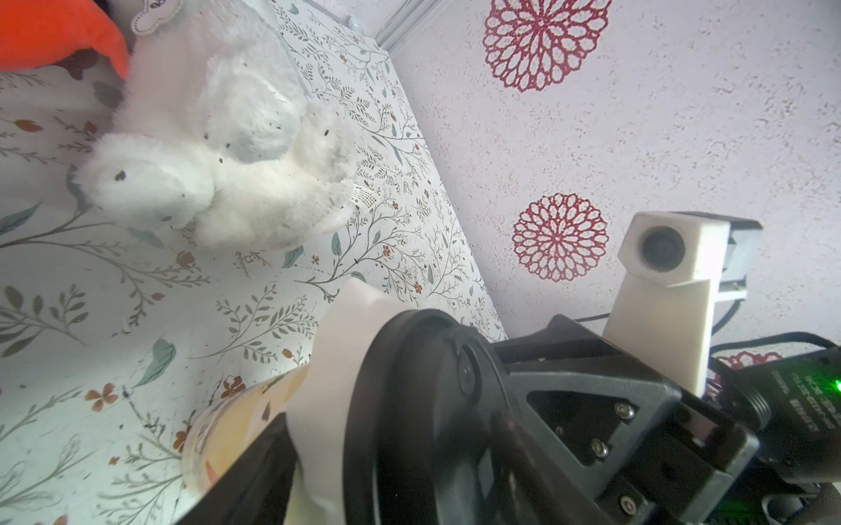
Sorting detections by x ascending, would the plush dog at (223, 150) come after or before an object sitting exactly at the image centre?
before
Would a small pan to the right move the plush dog closer to the edge of the picture?
yes
Would the paper tag at (144, 20) survive a crop that discards the right half of the image?
yes
Taking max over x of the image's centre point and the orange plush, which would be picked, the centre or the object?
the centre
